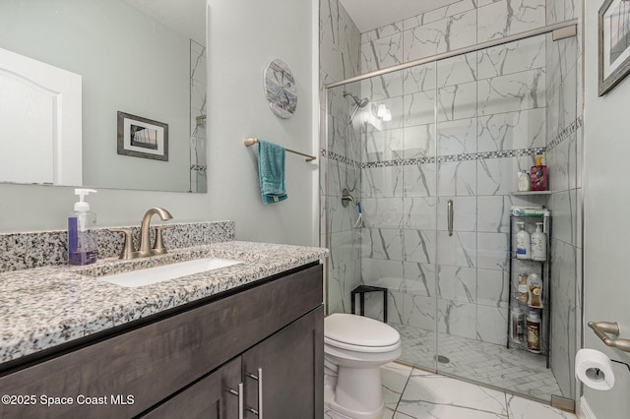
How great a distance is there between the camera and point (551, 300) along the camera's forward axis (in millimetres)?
1811

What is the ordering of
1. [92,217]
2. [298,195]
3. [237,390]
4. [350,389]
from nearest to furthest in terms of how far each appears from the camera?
[237,390]
[92,217]
[350,389]
[298,195]

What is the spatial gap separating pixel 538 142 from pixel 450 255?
98cm

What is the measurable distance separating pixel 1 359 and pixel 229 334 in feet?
1.24

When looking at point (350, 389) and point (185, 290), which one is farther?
point (350, 389)

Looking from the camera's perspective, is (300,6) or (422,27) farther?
(422,27)

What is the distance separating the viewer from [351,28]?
263 cm

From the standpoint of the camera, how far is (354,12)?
251cm

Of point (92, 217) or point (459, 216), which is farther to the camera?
point (459, 216)

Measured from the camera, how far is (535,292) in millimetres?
1896

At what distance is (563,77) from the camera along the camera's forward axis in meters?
1.63

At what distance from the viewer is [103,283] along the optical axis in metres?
0.60

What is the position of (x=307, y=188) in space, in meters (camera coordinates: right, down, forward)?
(-0.05, -0.15, 2.05)

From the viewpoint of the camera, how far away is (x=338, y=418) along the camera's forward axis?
4.87ft

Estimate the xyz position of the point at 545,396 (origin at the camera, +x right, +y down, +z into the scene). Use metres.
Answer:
(1.31, 1.06, 1.60)

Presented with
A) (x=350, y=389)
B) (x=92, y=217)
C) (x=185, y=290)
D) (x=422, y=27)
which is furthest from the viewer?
(x=422, y=27)

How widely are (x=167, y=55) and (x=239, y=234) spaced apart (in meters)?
0.85

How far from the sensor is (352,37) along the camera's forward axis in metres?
2.66

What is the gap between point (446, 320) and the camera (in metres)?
2.10

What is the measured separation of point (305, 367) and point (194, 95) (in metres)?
1.17

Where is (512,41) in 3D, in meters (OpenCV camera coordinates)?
(1.20, -1.02, 1.72)

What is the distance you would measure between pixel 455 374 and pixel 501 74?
2.11m

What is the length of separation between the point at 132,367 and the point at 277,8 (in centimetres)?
198
